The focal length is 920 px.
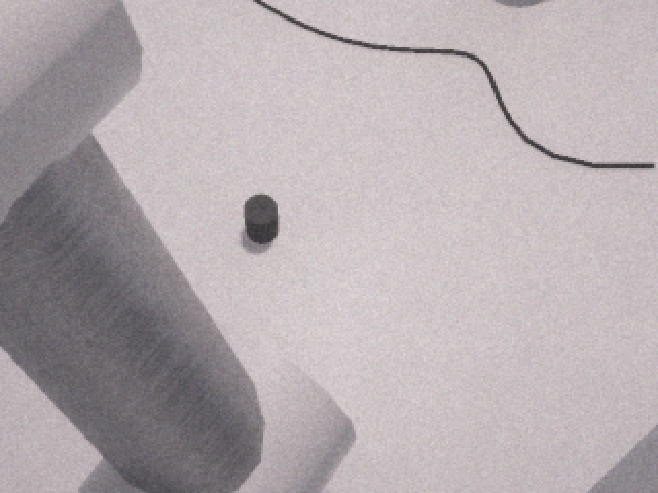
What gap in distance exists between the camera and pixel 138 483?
371mm

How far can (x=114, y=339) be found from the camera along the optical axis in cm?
29.9

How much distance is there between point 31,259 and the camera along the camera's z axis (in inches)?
10.40

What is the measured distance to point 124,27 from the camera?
0.810 feet

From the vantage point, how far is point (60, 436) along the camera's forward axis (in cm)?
59.6

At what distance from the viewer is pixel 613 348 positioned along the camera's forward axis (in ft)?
2.08

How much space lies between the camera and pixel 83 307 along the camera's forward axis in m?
0.28

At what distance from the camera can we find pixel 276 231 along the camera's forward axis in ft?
2.16
